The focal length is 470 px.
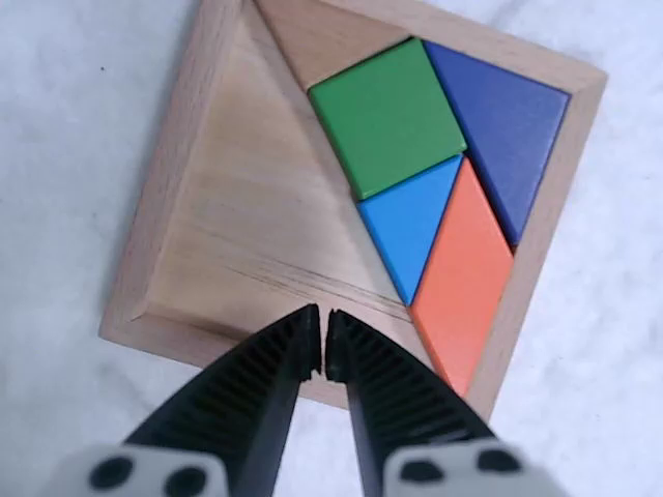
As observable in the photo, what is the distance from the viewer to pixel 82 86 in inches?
5.36

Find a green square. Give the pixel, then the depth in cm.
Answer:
[388, 114], 13.3 cm

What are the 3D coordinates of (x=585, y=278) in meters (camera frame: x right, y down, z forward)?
(0.078, 0.009, 0.151)

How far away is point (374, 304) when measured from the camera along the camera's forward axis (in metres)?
0.14

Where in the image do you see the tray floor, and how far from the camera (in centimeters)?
(238, 208), 14.0 centimeters

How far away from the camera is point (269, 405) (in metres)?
0.09

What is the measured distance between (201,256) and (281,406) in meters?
0.06

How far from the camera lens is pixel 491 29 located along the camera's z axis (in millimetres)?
135

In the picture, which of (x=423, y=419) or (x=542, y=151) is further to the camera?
(x=542, y=151)

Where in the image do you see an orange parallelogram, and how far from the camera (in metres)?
[465,280], 0.138 metres

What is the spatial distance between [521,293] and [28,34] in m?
0.16

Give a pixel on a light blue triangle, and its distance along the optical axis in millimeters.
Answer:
[412, 223], 135 millimeters

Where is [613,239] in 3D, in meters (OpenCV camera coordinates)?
(0.088, -0.003, 0.151)

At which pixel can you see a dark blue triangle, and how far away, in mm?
(507, 114), 136 mm

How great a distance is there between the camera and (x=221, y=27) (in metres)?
0.13

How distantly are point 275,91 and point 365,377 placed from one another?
8.7 cm

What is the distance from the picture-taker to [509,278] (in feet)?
0.46

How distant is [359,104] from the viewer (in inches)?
5.22

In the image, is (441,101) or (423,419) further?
(441,101)

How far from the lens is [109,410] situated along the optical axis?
5.56 inches
